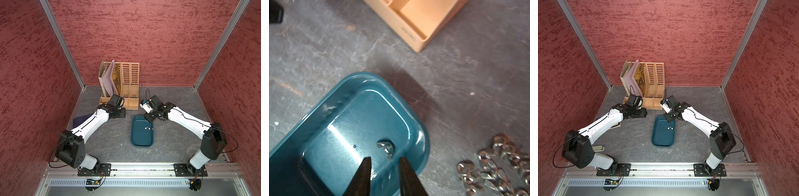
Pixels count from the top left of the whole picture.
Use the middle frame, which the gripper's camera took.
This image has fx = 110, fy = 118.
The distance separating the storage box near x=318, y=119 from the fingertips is 15.2 cm.
